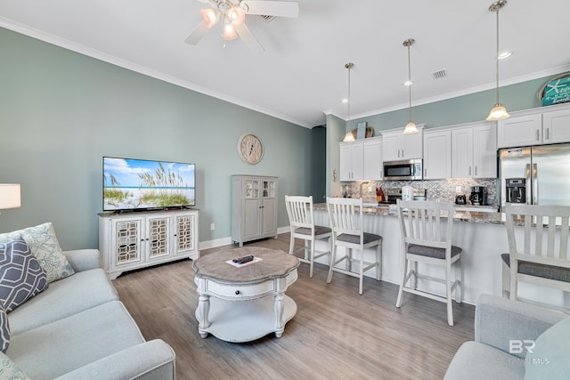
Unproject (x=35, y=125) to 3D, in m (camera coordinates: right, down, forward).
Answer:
(-2.94, -0.75, 2.66)

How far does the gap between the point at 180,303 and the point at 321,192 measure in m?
5.27

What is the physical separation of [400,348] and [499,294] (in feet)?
4.18

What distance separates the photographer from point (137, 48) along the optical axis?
2.95 metres

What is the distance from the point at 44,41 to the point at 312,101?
3.99m

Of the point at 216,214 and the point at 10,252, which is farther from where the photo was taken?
the point at 216,214

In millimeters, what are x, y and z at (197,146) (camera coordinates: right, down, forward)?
(-1585, -789, 4094)

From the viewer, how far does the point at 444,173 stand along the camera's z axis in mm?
4234

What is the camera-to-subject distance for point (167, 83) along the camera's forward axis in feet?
12.2

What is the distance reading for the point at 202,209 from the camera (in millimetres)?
4191

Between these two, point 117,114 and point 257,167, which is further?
point 257,167

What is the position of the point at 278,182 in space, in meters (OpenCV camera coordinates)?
(-0.16, -0.18, 5.59)

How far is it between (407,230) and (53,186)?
430 cm

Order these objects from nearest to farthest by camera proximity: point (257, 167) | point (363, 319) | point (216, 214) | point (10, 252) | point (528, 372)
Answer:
point (528, 372), point (10, 252), point (363, 319), point (216, 214), point (257, 167)

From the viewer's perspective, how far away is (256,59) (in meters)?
3.14

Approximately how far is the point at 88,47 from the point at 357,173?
5.08 meters

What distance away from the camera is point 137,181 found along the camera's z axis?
321 centimetres

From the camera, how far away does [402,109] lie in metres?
4.98

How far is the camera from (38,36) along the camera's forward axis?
8.70 ft

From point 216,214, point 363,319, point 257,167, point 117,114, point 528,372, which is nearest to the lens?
point 528,372

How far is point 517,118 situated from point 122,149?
5960mm

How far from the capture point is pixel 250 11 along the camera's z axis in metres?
2.01

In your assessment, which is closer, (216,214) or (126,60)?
(126,60)
